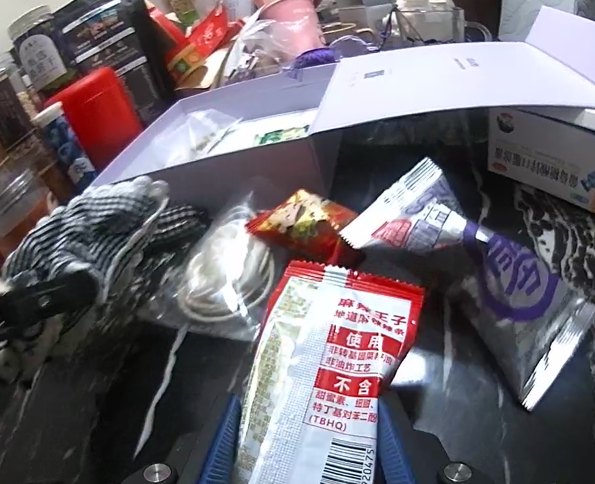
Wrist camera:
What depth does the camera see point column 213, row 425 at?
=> Close to 90 mm.
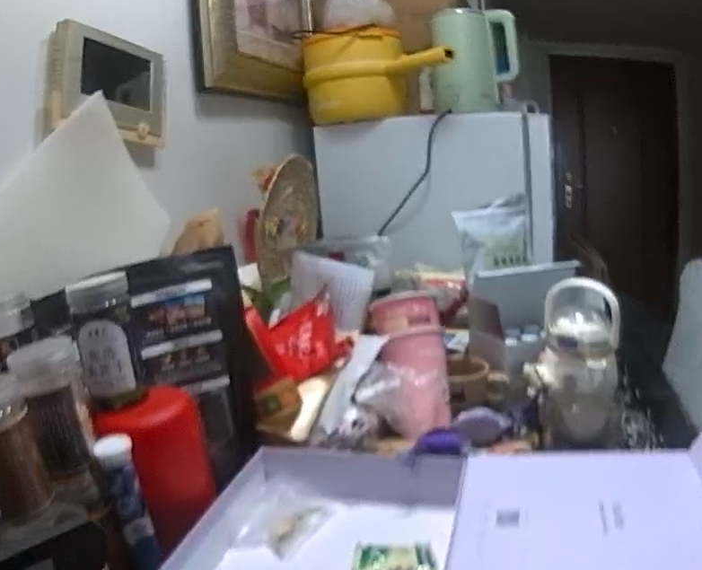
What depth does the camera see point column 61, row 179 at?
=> Close to 600 mm.
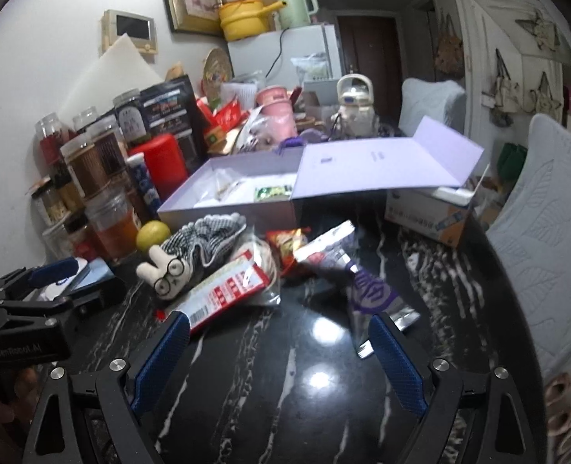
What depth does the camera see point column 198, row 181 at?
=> Close to 470 mm.
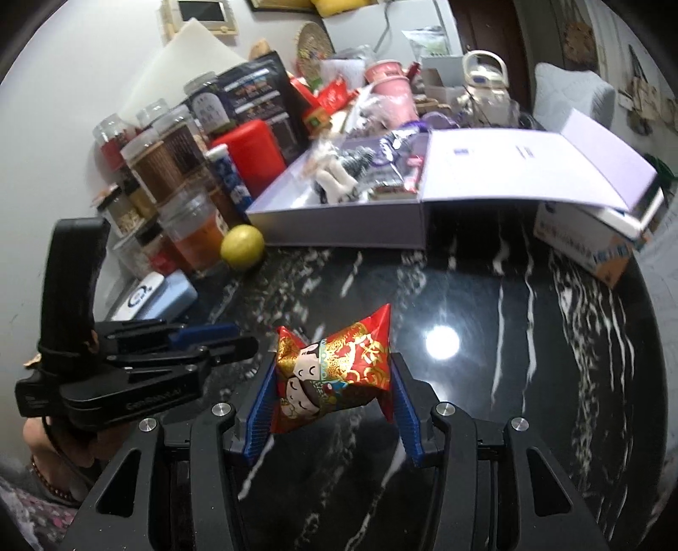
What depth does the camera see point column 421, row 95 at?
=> Close to 583 mm.
